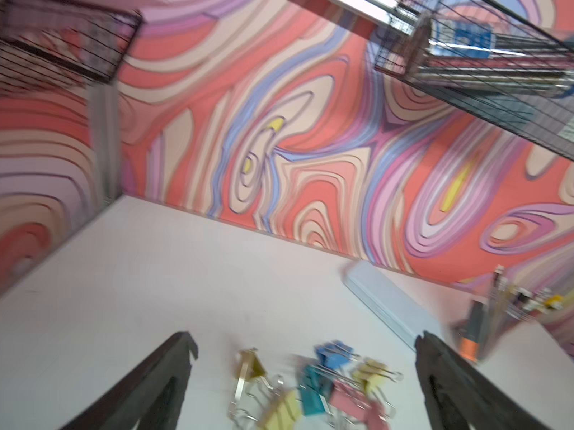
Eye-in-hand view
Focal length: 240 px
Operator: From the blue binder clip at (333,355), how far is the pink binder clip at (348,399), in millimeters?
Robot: Roughly 55 mm
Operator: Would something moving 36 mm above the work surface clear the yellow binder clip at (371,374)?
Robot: Yes
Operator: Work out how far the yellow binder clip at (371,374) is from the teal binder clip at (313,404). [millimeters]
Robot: Roughly 108 mm
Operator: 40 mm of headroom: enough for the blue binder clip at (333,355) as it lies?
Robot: Yes
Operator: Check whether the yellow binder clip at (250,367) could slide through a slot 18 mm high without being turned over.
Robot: No
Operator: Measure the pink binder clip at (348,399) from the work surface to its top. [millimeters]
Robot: Roughly 19 mm
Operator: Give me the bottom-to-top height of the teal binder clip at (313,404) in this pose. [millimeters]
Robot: Roughly 17 mm
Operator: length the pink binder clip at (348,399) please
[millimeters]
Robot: Roughly 58 mm
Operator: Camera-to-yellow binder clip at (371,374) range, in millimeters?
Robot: Roughly 368 mm
